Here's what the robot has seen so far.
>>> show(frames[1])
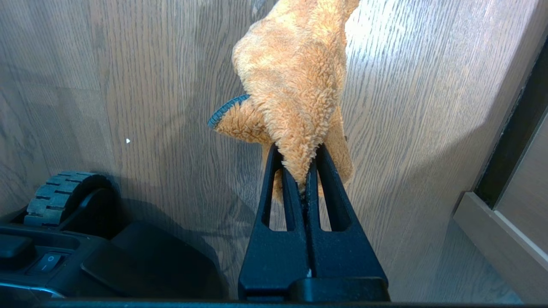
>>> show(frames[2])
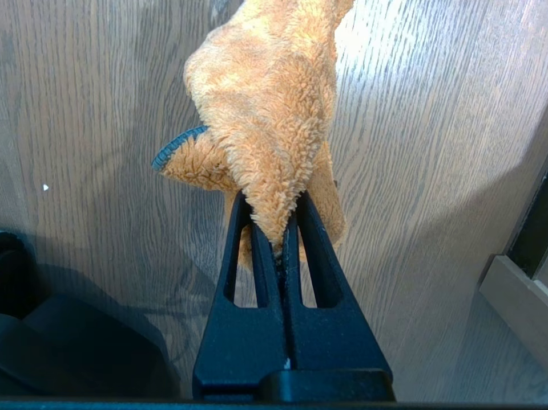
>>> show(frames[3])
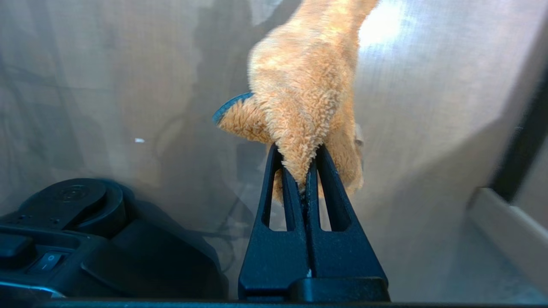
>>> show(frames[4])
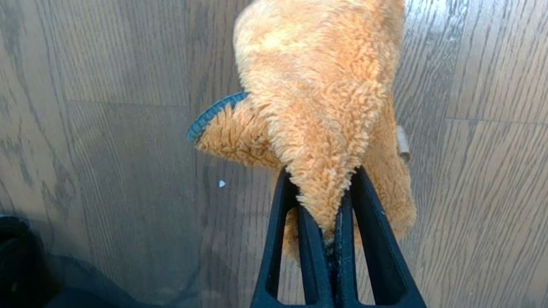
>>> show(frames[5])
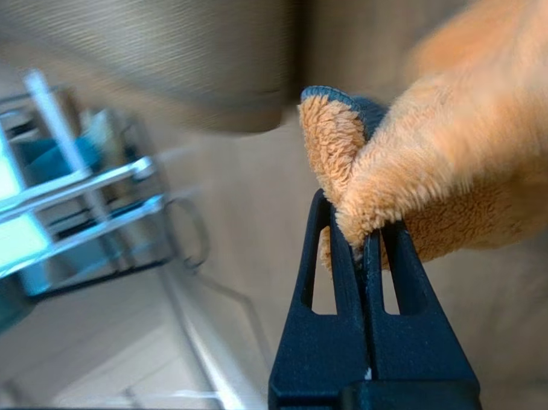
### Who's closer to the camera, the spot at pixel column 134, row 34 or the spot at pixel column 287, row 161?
The spot at pixel column 134, row 34

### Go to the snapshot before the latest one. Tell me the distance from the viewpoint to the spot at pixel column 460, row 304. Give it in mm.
484 mm

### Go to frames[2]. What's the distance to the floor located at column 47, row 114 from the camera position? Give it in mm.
396 mm

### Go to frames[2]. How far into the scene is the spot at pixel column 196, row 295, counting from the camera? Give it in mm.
505 mm

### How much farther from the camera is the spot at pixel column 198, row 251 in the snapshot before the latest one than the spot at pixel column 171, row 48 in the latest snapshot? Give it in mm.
262 mm

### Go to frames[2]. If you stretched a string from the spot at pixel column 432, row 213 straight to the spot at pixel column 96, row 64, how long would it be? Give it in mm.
418 mm

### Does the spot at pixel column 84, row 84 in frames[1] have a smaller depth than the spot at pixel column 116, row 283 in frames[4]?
Yes

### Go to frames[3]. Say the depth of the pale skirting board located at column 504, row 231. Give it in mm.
409 mm

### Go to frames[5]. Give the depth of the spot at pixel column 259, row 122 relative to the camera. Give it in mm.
274 mm

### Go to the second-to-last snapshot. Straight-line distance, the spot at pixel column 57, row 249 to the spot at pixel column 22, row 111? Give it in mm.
165 mm

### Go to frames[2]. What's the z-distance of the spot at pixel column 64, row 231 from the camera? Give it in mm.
461 mm

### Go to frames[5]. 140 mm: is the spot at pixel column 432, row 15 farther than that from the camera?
Yes

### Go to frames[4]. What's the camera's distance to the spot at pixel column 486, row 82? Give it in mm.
393 mm

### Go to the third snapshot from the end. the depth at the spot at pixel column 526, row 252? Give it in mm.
377 mm

